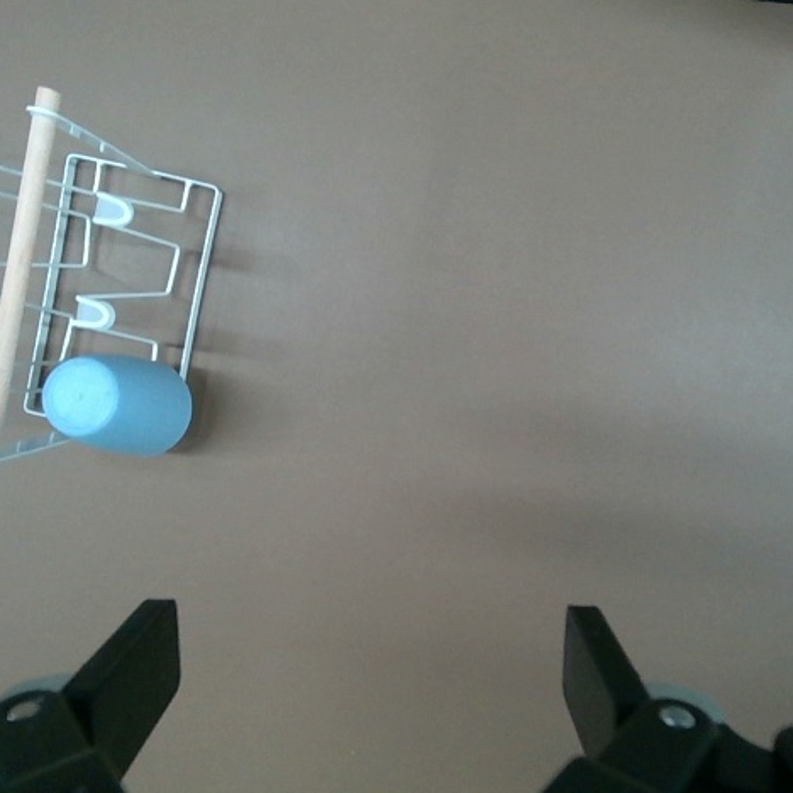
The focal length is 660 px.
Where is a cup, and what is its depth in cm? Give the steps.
Location: (121, 407)
Edge pixels: (110, 452), (124, 356)
Size in pixels = sqrt((124 - 110)**2 + (452 - 356)**2) = 97 px
True size ~ 7.0 cm
Depth = focal length * true size / size in pixels = 660 * 7.0 / 97 = 47.6 cm
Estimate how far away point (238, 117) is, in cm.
56.8
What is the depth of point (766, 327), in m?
0.592
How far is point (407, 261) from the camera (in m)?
0.581
